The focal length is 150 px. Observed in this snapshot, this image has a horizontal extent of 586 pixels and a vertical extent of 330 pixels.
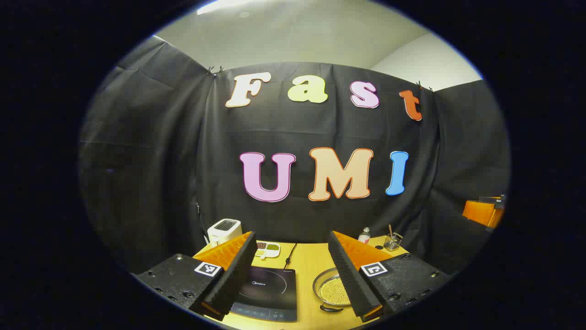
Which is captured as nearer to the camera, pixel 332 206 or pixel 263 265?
pixel 263 265

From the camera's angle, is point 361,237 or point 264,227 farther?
point 264,227

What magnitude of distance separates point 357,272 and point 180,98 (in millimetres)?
996

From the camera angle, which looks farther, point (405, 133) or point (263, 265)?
point (405, 133)

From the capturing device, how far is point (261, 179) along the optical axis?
0.76 meters

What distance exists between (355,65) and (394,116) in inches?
22.23

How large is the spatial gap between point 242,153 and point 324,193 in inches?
19.67

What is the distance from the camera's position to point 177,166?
25.43 inches

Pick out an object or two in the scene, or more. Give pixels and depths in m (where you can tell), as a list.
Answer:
- white toaster [223,230]: 0.579 m
- wooden table [309,261]: 0.576 m
- dark handle [331,309]
- shallow metal pot [331,289]
- black induction cooktop [268,293]
- cord [289,258]

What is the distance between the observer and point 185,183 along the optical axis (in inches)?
27.83

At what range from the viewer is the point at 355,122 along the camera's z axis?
2.410ft

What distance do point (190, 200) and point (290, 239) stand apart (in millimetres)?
679

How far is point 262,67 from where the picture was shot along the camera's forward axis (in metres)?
0.77

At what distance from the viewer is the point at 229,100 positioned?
2.519 feet

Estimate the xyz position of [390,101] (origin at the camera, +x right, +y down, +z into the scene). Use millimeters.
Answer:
(614, -482, 692)

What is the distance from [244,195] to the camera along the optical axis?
765mm

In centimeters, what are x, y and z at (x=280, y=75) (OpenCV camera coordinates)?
(-8.7, -67.1, 76.8)

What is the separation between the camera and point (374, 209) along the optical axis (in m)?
0.73
